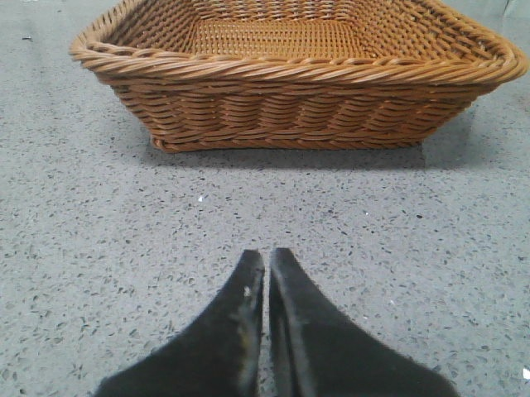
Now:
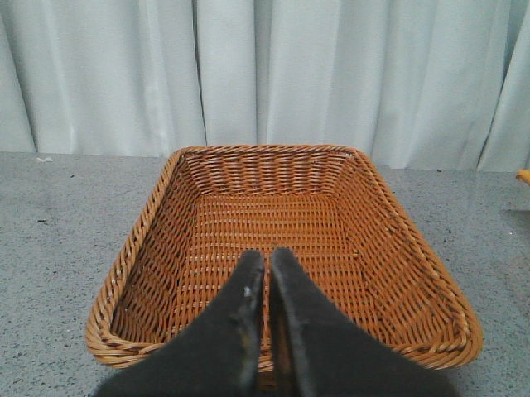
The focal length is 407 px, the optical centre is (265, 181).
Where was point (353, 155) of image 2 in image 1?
out of view
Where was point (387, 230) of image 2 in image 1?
[412, 19]
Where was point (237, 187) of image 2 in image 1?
[240, 12]
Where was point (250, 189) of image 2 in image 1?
[255, 15]
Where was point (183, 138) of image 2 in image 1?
out of view
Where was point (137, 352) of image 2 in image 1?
[129, 56]
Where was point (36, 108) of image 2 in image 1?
out of view
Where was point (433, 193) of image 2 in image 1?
hidden
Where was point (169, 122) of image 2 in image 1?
out of view
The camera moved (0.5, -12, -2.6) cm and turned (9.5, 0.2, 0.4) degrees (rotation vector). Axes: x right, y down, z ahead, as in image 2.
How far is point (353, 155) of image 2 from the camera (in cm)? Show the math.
Same point in image 1: out of view, so can't triangulate
Depth ≈ 50.7 cm
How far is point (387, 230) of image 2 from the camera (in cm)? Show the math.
Same point in image 1: (412, 19)
Lens distortion: small
With the camera's turn undone = (412, 19) rotated by (-9.5, -0.2, -0.4) degrees = (402, 92)
Parallax in y = 92 - 230 = -138 px
Pixels from centre = 92 - 181 = -89 px
Depth = (focal length · move down - pixels from centre · move ahead) / parallax = (407 · (-12) - (-89) · (-2.6)) / (-138) = (-4884 - 231.4) / (-138) = -5115.4 / (-138) = 37.1 cm
